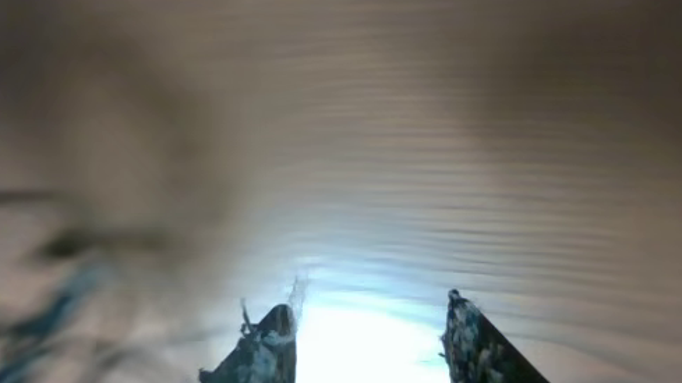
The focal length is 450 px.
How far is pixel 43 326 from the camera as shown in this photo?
276 mm

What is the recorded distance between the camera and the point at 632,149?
7.26 inches

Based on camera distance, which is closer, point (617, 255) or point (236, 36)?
point (617, 255)

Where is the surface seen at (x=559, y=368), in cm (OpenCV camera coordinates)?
(9.7, 7.9, 19.6)

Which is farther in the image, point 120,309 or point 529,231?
point 120,309

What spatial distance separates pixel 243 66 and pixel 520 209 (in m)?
0.15

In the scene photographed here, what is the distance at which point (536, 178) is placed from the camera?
0.641 ft

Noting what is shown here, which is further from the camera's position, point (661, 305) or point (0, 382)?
point (0, 382)

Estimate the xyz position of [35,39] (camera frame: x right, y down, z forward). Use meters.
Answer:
(-0.177, -0.089, 0.268)

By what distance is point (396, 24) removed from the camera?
0.689 ft

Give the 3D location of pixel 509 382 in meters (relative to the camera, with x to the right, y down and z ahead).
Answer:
(0.025, 0.028, 0.065)

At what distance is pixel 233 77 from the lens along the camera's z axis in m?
0.23

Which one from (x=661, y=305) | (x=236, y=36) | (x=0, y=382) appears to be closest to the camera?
(x=661, y=305)

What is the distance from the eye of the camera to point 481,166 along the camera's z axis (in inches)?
7.95

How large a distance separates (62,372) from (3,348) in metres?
0.04

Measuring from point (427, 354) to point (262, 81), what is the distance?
0.16 meters

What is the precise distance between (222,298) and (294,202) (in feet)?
0.22

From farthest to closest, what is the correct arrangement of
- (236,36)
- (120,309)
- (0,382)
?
(0,382) > (120,309) > (236,36)

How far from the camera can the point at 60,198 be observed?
26.8 centimetres

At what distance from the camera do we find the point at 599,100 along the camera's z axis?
0.614 ft

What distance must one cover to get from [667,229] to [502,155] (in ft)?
0.24

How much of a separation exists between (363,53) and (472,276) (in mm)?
116

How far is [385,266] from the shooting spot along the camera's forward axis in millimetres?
216
